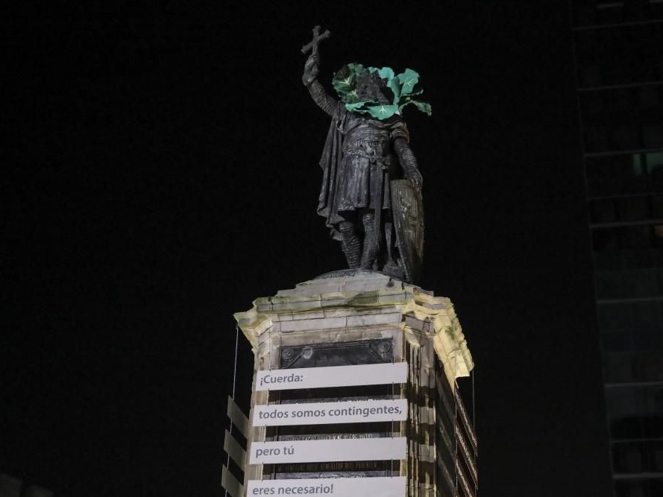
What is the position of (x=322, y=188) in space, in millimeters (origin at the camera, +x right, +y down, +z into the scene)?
(-146, -987, 15822)

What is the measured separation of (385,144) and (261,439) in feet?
17.1

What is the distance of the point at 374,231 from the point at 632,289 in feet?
154

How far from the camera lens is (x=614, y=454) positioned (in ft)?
177

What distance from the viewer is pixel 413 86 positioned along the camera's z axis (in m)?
15.9

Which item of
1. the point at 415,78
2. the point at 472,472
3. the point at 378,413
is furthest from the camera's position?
the point at 472,472

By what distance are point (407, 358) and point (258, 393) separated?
2.16 m

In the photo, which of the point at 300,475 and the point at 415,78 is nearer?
the point at 300,475

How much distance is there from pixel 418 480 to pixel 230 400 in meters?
2.85

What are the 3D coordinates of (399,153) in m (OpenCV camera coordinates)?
(1.09, -1.53, 15.61)

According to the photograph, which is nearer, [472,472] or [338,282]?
[338,282]

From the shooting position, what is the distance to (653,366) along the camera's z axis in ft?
182

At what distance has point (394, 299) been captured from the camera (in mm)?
13406

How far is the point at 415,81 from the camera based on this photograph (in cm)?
1578

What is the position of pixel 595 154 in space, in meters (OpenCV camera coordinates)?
(17.17, -6.11, 62.81)

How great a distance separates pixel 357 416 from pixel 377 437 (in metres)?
0.38

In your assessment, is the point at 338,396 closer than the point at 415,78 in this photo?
Yes

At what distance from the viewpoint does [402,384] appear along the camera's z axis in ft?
42.5

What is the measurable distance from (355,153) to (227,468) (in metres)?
5.30

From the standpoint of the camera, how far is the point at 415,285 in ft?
46.1

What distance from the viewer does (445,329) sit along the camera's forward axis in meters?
14.2

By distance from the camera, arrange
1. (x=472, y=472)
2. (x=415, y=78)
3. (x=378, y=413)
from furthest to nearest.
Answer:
1. (x=472, y=472)
2. (x=415, y=78)
3. (x=378, y=413)

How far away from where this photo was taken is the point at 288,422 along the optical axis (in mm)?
13108
